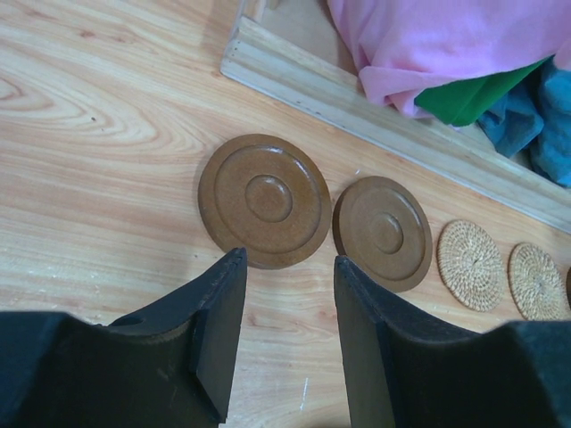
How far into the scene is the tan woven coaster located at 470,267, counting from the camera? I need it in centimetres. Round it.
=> 36
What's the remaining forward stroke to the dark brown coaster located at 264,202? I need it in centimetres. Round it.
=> 10
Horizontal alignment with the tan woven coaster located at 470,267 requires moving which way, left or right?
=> right
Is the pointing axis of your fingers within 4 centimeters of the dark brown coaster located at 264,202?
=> no
